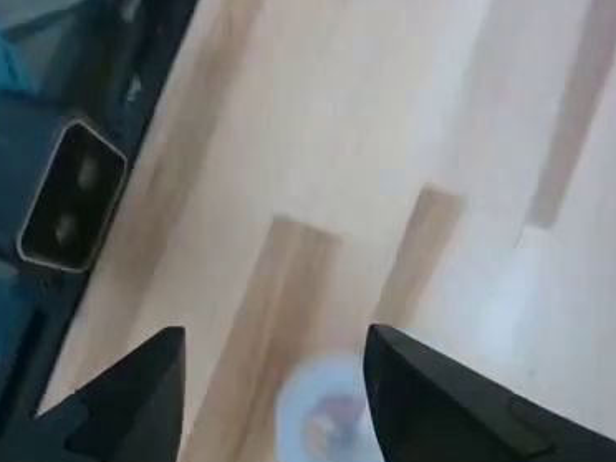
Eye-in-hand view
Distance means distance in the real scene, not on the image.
**How long would a straight line from the point at (192, 423) to the point at (50, 361) be?**
0.057m

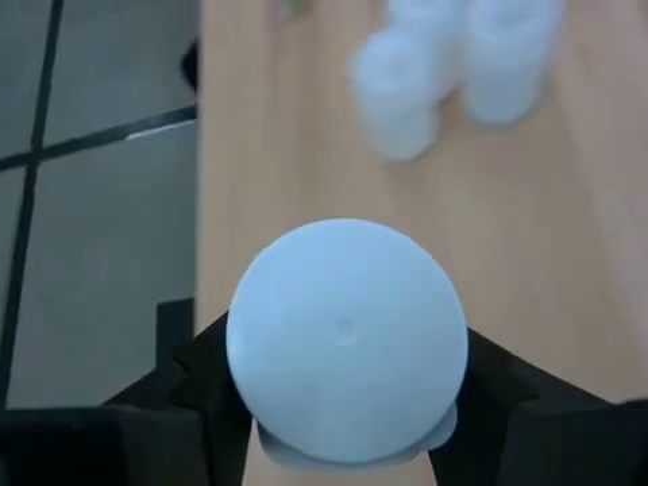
**How long would a straight line from the white bottle seen at (347, 336) to the point at (528, 274) be?**
0.150m

